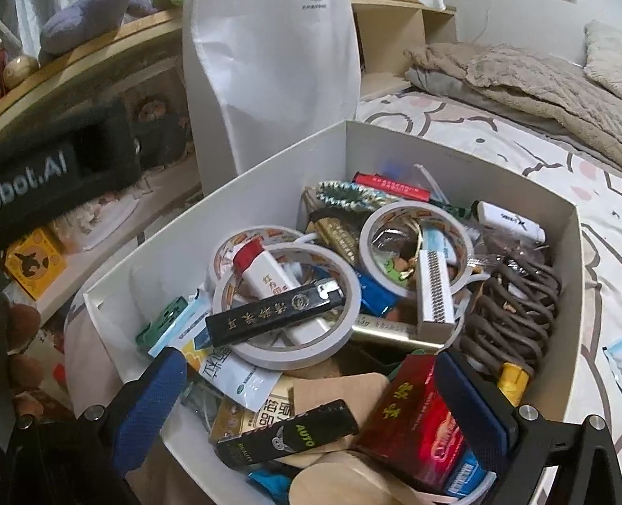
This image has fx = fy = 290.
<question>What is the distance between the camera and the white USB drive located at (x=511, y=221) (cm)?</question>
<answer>20.3 cm</answer>
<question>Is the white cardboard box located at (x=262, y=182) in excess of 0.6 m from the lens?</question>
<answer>no</answer>
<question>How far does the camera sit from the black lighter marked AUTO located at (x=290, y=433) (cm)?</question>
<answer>11.7 cm</answer>
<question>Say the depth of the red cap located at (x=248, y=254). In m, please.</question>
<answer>0.187 m</answer>
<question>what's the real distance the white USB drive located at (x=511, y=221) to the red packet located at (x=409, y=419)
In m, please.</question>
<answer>0.186 m</answer>
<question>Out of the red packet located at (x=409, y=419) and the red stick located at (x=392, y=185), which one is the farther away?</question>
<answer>the red stick</answer>
